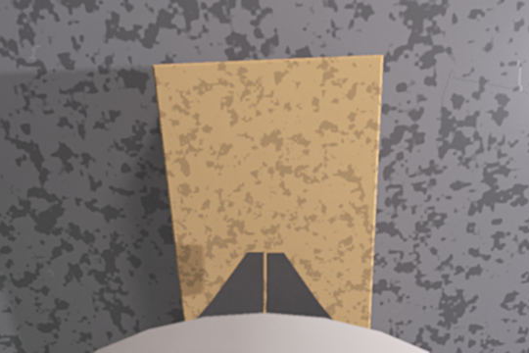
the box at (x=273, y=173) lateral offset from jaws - right by 0.003 m
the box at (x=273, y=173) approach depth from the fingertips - 0.010 m
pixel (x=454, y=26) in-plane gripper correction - right by 0.073 m and up by 0.078 m
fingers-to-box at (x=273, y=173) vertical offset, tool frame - up by 0.030 m
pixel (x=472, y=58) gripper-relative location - right by 0.082 m, up by 0.067 m and forward by 0.051 m
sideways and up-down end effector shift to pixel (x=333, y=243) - right by 0.023 m and up by 0.006 m
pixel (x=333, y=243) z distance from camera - 0.115 m
